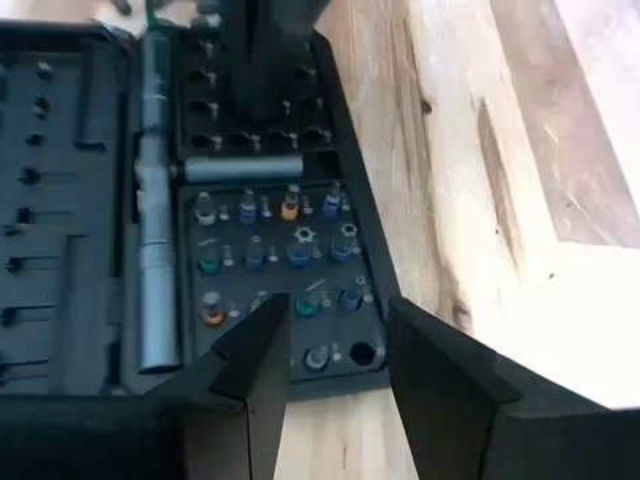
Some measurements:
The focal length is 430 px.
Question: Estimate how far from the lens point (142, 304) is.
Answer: 13.4 centimeters.

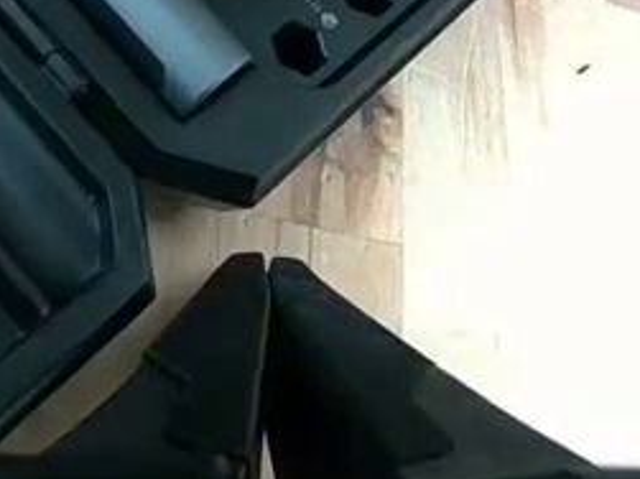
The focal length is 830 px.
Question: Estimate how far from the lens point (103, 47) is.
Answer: 9.7 centimeters.

